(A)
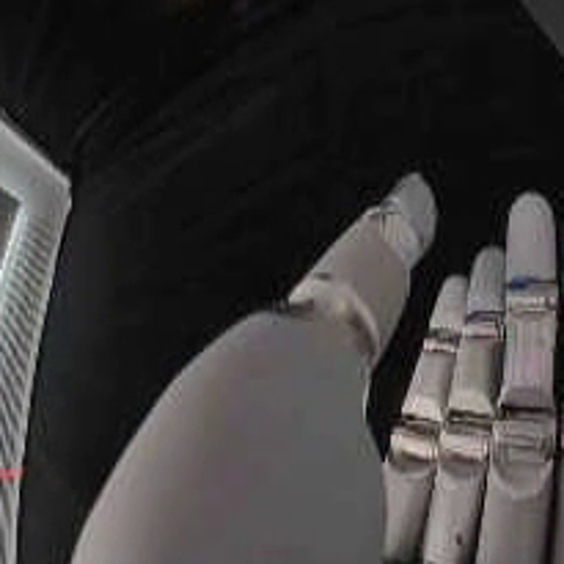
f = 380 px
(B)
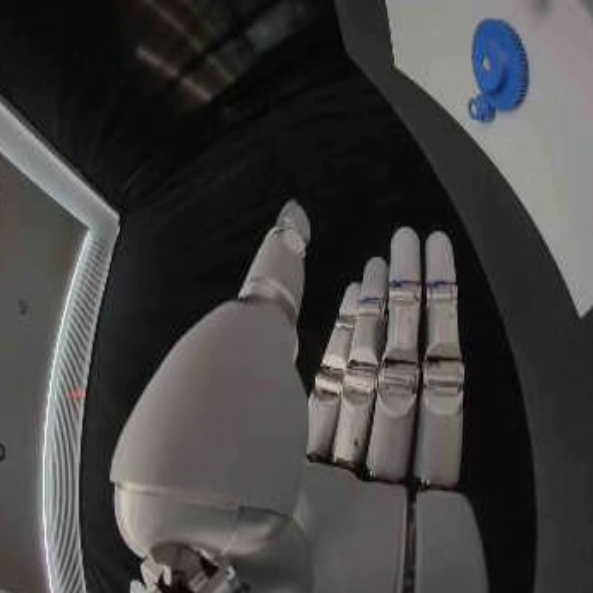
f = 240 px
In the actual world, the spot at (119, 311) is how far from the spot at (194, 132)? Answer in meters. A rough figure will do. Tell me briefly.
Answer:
Around 1.0 m, point to point.
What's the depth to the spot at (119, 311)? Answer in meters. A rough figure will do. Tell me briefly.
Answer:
About 1.1 m from the camera.
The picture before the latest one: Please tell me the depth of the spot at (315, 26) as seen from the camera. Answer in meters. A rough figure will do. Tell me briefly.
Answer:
Close to 1.1 m.
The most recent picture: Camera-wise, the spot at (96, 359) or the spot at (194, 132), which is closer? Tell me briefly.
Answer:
The spot at (96, 359), it seems.
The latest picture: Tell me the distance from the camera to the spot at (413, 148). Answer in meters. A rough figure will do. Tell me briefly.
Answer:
It's about 0.8 m away.
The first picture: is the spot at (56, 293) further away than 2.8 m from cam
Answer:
no
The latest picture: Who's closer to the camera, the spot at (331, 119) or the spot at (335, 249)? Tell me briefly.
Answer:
The spot at (335, 249) sits closer.
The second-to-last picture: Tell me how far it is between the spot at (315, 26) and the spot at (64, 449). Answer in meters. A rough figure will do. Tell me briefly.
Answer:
Around 1.4 m.
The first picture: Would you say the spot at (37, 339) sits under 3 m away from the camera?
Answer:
yes
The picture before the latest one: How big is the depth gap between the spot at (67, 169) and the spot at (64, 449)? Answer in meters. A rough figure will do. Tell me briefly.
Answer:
Around 0.6 m deeper.
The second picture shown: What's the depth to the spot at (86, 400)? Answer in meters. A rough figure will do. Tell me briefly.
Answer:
Roughly 1.0 m from the viewpoint.
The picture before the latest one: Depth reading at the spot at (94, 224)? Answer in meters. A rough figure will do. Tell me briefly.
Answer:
Estimated at 1.5 m.
